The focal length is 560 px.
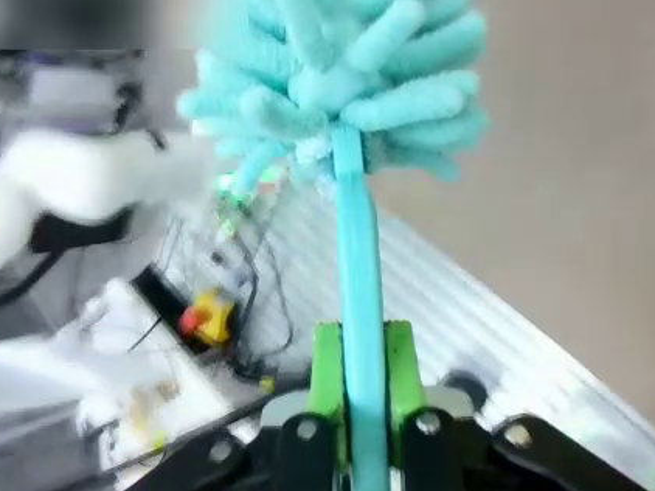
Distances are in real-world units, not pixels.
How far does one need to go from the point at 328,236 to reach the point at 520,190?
0.404 meters

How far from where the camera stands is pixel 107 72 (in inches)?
93.33

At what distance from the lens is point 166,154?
850 millimetres

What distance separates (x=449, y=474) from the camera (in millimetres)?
105

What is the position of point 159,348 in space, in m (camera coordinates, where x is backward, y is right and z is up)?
(-1.080, -0.338, -0.211)

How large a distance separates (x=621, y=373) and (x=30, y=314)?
385.5 cm

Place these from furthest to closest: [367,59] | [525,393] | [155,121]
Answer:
[155,121] > [525,393] > [367,59]

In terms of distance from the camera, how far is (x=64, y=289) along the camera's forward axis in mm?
3240

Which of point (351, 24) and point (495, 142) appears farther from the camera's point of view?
point (495, 142)

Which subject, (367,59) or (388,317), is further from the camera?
(388,317)

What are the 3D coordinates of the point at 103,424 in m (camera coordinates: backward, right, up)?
(-1.284, -0.563, -0.457)

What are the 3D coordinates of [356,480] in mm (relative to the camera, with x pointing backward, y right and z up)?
(-134, 7, -60)

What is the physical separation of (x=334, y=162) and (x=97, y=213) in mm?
646

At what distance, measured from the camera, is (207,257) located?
3.612 ft

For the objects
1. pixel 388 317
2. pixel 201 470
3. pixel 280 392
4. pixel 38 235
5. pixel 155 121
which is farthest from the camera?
pixel 155 121

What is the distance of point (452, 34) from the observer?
14.4 cm

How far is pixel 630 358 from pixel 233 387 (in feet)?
2.504

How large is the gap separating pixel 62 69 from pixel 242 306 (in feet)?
5.794

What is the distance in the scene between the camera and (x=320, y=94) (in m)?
0.138

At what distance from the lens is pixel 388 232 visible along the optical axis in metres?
0.849

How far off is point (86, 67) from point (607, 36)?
92.05 inches

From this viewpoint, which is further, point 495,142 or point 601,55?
point 495,142

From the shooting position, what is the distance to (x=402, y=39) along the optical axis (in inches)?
5.32
